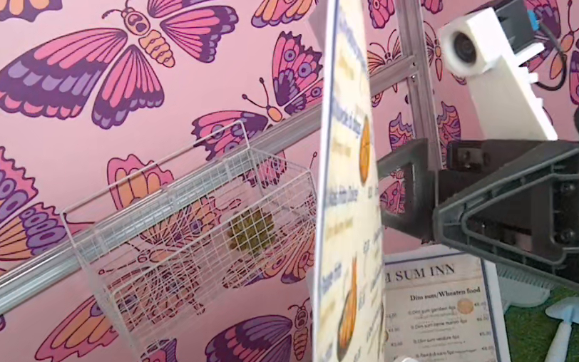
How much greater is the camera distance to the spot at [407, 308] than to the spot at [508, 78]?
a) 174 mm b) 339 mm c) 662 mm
b) 339 mm
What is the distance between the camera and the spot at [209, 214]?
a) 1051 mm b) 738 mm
b) 738 mm
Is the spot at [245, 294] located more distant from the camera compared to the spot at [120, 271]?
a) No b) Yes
b) Yes
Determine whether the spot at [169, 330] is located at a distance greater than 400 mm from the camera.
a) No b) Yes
b) Yes
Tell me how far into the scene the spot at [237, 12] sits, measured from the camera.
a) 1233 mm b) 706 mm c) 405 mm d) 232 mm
b) 706 mm
